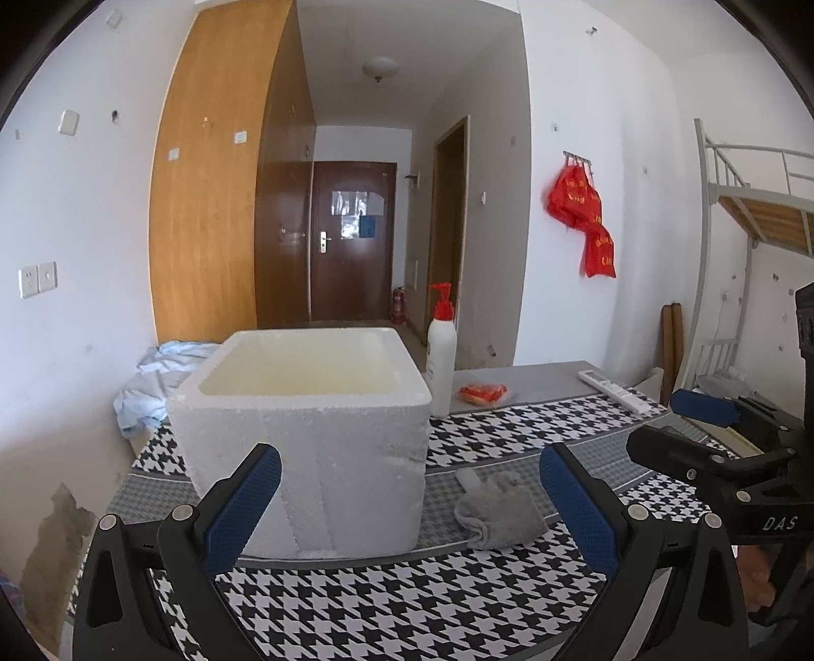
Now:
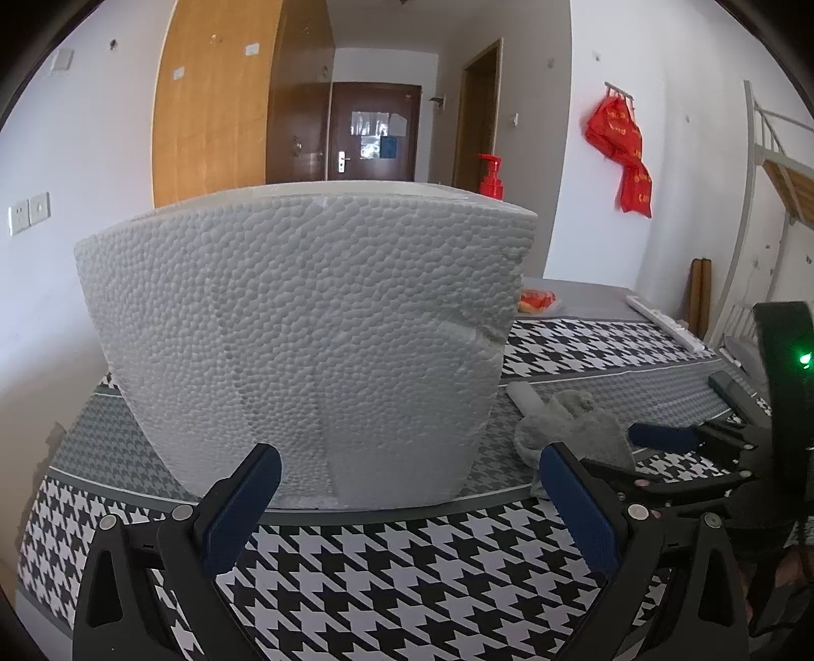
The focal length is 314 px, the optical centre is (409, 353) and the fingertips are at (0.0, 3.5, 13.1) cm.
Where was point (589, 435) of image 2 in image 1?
[510, 505]
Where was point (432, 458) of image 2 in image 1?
[390, 524]
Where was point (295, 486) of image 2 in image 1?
[308, 543]
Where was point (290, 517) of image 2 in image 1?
[304, 565]
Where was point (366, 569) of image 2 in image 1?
[355, 594]
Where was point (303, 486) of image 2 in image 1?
[312, 544]
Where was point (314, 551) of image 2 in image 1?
[321, 584]
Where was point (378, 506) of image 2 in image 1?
[361, 556]
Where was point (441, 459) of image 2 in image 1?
[396, 524]
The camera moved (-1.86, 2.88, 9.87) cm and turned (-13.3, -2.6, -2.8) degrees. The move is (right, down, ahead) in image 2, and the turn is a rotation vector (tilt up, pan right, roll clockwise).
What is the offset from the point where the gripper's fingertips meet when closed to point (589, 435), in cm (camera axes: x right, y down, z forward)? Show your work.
In image 1: (510, 505)
Lens distortion: too large to triangulate
Depth ≈ 17.4 cm
Right of the camera ≈ 11.7 cm
Down from the camera ≈ 5.3 cm
From the fingertips = (right, down, depth) − fingertips = (11.7, 5.3, 17.4) − (0.0, 3.5, 13.1) = (11.7, 1.8, 4.3) cm
Between the fingers? no
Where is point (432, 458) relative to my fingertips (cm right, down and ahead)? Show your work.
In image 1: (390, 524)
Lens distortion: too large to triangulate
Depth ≈ 13.5 cm
Right of the camera ≈ 1.0 cm
Down from the camera ≈ 4.7 cm
From the fingertips = (right, down, depth) − fingertips = (1.0, 4.7, 13.5) − (0.0, 3.5, 13.1) = (1.0, 1.2, 0.4) cm
Between the fingers? maybe
